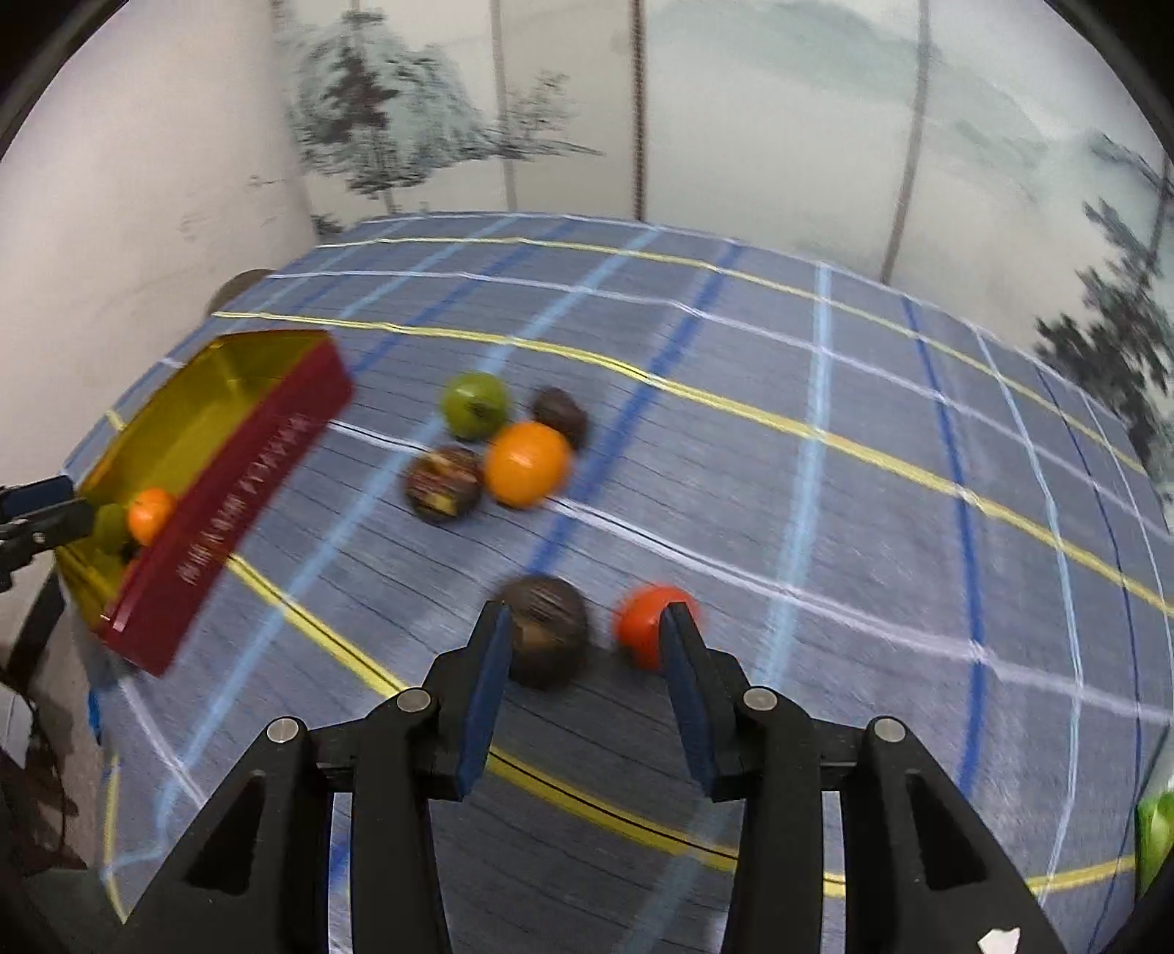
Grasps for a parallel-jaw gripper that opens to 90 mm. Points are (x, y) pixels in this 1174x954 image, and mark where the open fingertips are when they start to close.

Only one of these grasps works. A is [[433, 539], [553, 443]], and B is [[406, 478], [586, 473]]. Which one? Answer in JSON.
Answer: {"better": "B", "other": "blocked"}

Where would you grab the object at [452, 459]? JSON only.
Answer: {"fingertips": [[400, 505], [587, 477]]}

